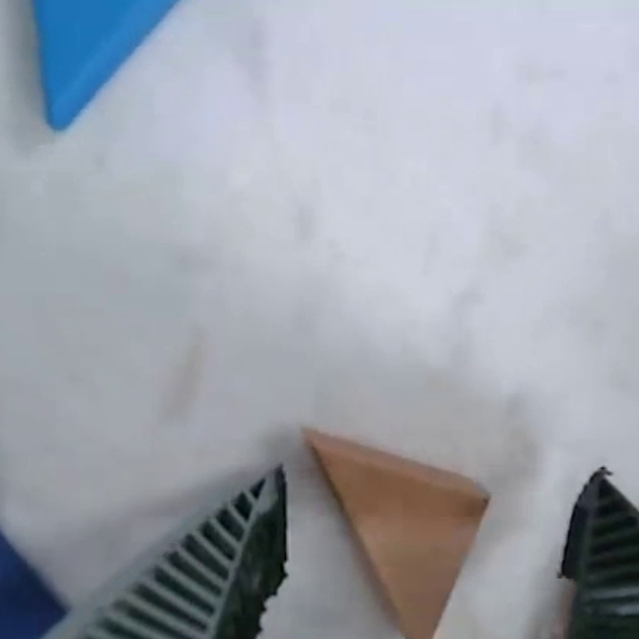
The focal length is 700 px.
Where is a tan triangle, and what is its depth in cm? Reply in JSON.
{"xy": [415, 514], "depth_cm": 11.7}
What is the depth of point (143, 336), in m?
0.111
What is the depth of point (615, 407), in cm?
13.0
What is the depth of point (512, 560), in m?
0.132
